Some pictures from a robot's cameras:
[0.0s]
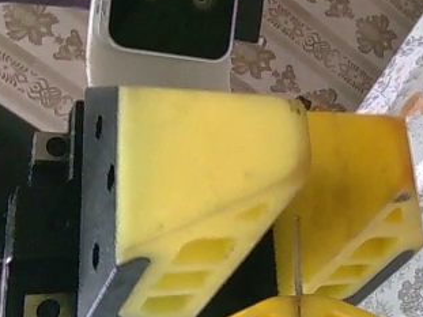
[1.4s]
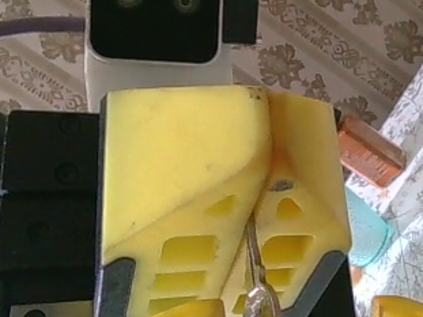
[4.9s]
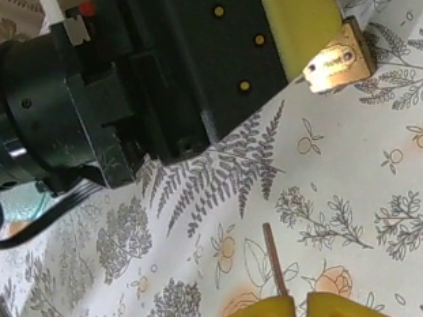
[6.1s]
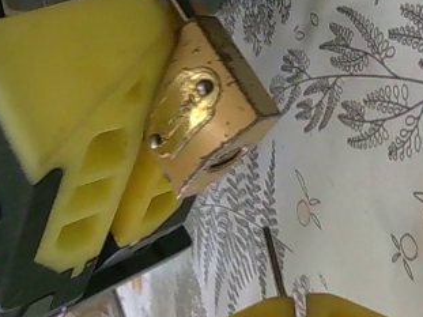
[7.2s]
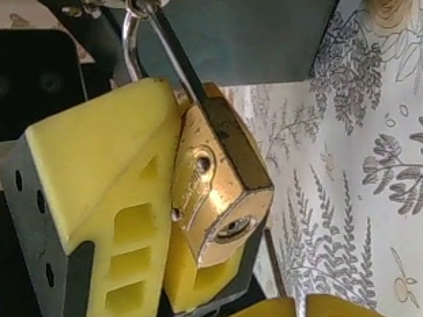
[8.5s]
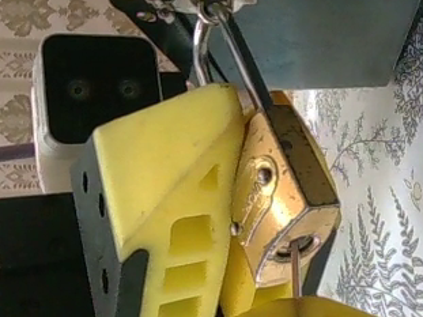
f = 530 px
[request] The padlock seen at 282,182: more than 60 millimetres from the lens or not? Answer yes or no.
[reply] Yes
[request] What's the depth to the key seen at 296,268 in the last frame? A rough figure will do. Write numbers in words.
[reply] One hundred nine millimetres
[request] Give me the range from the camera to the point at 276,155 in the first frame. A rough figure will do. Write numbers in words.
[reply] Eighty-nine millimetres
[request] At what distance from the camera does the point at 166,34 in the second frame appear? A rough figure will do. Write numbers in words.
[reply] One hundred seventy-three millimetres
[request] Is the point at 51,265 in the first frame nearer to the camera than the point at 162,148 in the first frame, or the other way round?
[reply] The point at 162,148 in the first frame
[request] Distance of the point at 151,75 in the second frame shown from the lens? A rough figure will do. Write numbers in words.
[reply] One hundred seventy-three millimetres
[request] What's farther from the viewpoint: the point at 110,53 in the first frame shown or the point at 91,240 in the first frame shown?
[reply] The point at 110,53 in the first frame shown
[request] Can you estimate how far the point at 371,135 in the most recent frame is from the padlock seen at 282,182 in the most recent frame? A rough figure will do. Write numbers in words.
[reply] One hundred seventy-nine millimetres
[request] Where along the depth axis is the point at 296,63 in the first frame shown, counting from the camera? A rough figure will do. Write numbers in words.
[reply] Seven hundred eighty-one millimetres
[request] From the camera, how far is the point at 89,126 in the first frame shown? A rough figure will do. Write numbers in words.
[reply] One hundred twenty-eight millimetres
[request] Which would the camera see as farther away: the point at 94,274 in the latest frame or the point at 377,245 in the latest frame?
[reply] The point at 377,245 in the latest frame
